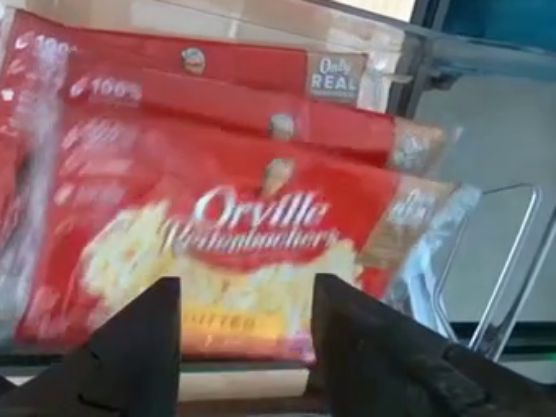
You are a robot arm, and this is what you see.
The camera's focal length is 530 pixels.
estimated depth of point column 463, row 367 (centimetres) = 7.0
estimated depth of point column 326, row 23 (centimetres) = 26.6
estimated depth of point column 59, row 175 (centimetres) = 19.1
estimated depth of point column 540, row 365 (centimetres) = 41.1
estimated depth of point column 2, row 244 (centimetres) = 19.8
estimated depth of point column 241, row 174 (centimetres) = 21.5
